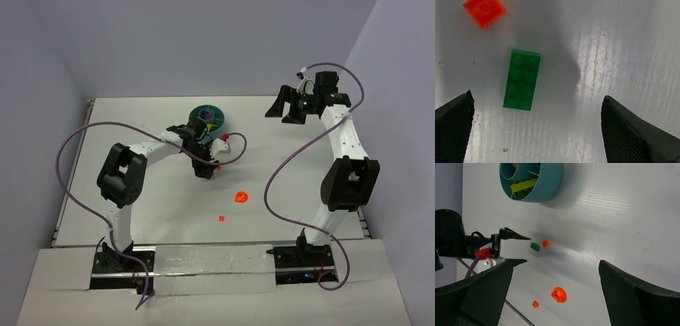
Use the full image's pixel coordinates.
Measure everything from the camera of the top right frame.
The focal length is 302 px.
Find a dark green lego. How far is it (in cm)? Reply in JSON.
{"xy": [522, 78], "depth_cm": 16.4}
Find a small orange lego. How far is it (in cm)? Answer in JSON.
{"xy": [485, 6], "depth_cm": 15.5}
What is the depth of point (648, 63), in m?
0.176
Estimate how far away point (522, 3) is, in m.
0.160
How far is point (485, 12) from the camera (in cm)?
15.5
